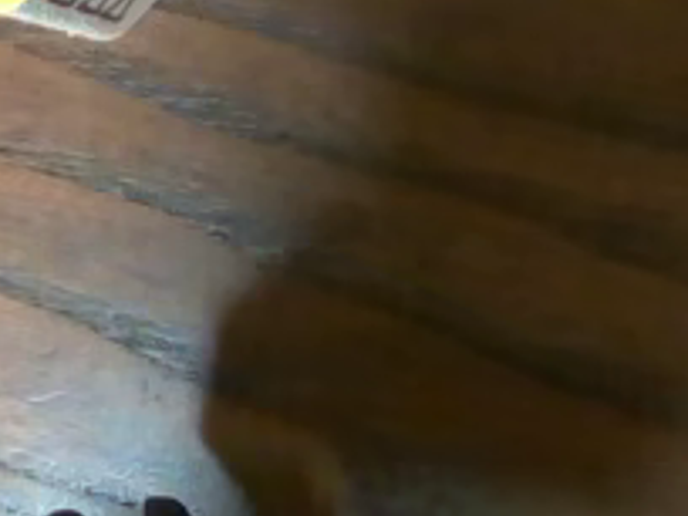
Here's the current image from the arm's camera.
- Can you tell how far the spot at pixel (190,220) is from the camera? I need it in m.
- 0.117 m.
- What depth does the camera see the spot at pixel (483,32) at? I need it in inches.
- 4.4 in.
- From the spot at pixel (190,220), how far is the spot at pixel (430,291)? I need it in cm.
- 2.6 cm.
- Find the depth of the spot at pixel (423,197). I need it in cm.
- 11.5 cm.
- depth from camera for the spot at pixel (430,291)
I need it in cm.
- 11.6 cm.
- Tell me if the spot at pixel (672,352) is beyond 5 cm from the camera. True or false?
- True.
